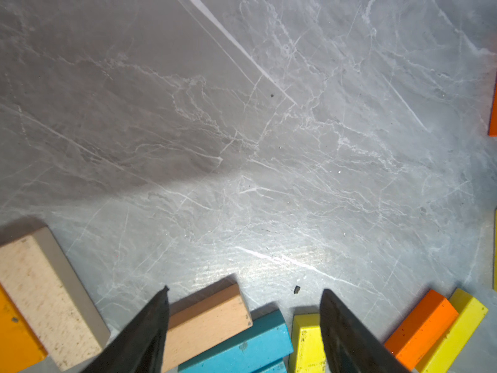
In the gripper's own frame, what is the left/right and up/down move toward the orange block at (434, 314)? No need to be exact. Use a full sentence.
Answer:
The horizontal and vertical correction to target the orange block at (434, 314) is 7 inches right and 4 inches down.
